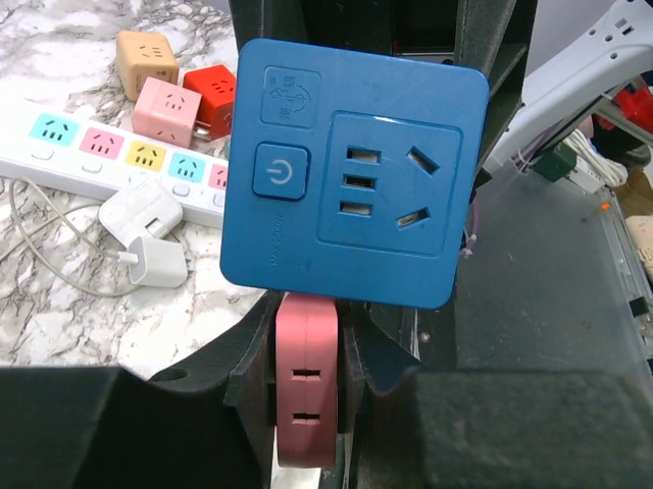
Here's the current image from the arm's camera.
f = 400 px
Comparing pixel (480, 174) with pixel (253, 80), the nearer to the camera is pixel (253, 80).
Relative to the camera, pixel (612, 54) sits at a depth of 37.5 cm.
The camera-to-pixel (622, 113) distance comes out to 116.1 cm.
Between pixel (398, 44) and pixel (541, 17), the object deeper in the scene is pixel (541, 17).
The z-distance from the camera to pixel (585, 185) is 85.3 cm.
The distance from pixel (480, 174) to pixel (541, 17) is 38.2 cm.
